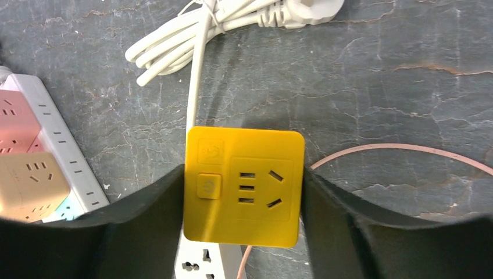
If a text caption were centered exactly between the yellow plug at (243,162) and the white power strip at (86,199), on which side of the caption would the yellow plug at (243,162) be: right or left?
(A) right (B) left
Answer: A
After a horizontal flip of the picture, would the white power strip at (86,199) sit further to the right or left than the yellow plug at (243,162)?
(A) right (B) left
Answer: A
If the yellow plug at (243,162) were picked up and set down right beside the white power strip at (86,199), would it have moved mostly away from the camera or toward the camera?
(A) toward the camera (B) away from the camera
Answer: B
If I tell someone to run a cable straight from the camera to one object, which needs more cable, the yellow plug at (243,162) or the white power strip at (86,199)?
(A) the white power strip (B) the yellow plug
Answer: A
